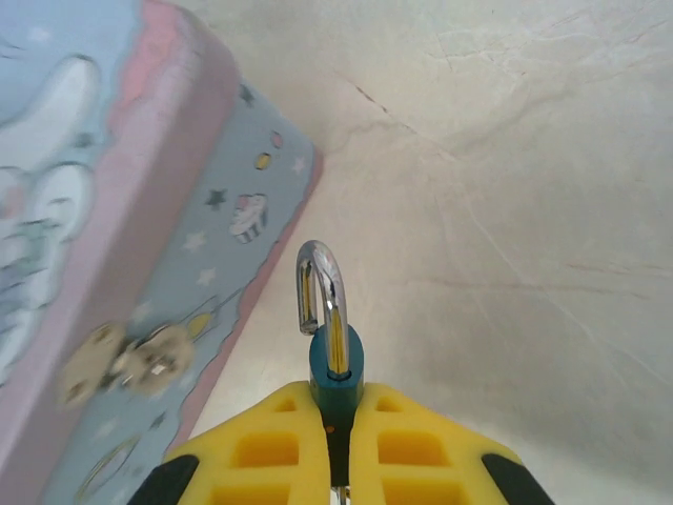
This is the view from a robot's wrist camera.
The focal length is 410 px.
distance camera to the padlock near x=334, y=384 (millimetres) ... 76
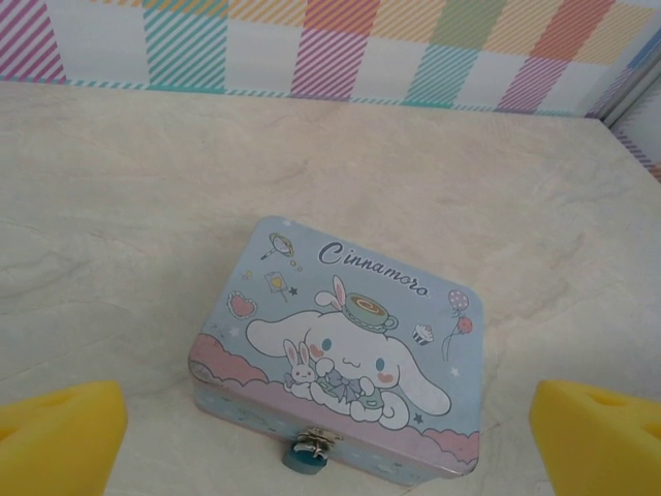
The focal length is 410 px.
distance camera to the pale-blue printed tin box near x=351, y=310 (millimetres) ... 264
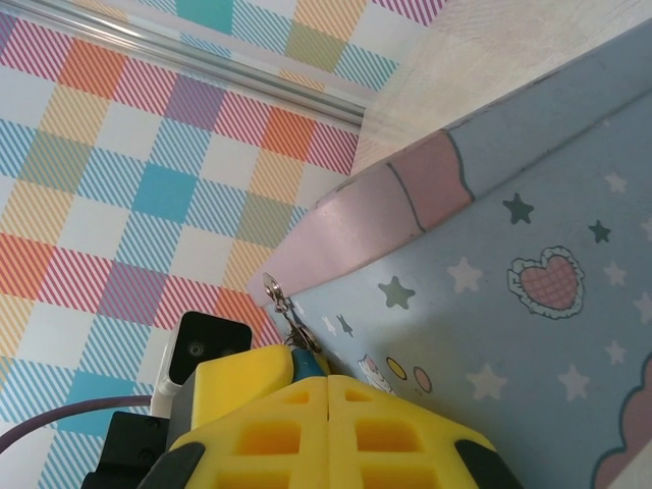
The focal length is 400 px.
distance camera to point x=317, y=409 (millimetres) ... 74
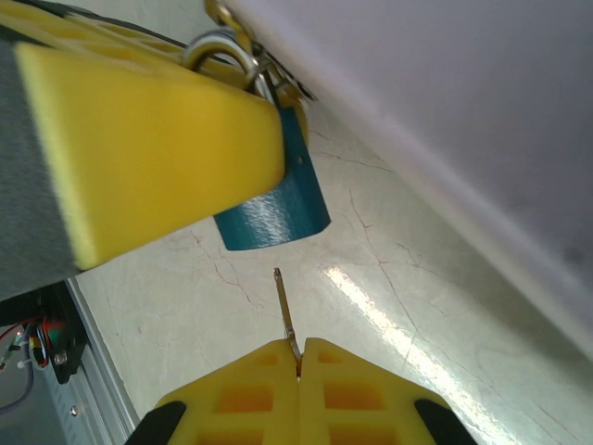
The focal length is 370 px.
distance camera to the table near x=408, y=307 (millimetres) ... 130
